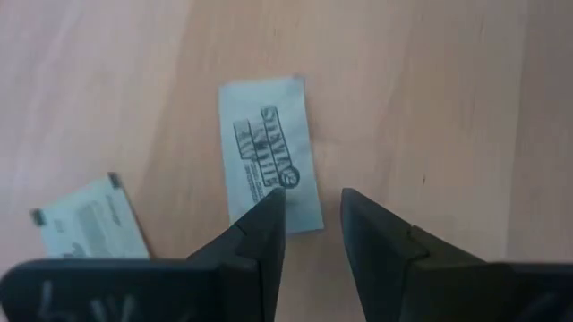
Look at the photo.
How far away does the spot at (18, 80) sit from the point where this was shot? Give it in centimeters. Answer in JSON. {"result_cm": 11.8}
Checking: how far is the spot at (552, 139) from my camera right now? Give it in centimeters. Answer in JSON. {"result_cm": 11.1}
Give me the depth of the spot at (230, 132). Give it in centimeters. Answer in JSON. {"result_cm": 11.4}
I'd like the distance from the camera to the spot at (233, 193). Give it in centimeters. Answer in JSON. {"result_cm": 11.1}
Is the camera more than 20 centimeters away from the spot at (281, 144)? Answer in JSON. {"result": false}
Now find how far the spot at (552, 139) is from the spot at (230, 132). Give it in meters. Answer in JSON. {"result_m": 0.125}
